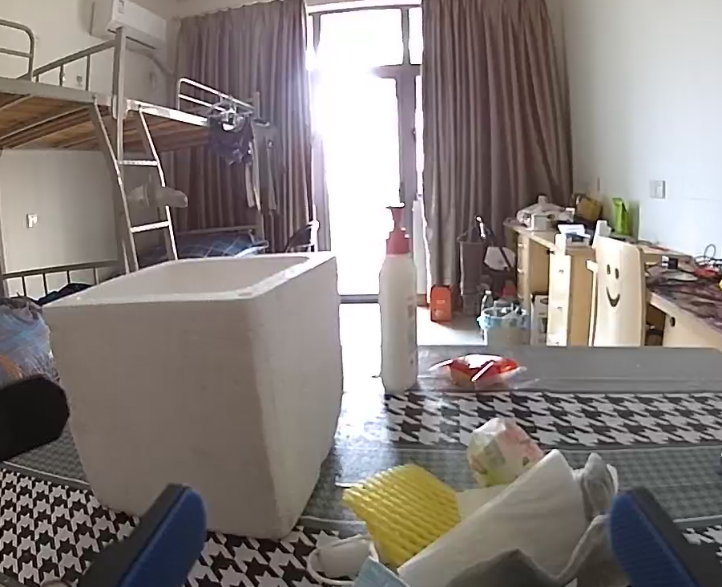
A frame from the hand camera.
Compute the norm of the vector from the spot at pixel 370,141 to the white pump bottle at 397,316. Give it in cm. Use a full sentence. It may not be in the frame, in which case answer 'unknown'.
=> The straight-line distance between the spot at pixel 370,141 and the white pump bottle at 397,316 is 372.0 cm.
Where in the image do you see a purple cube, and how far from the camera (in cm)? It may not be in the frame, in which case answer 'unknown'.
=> unknown
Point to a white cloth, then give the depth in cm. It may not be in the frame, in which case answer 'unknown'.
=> 510,524, 22.9 cm
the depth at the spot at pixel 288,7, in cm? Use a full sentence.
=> The camera is separated from the spot at pixel 288,7 by 371.9 cm.
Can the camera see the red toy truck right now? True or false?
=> false
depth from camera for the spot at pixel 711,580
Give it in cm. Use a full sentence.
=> The camera's distance to the spot at pixel 711,580 comes out to 5.8 cm.
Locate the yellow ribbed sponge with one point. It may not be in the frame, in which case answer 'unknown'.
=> 401,508
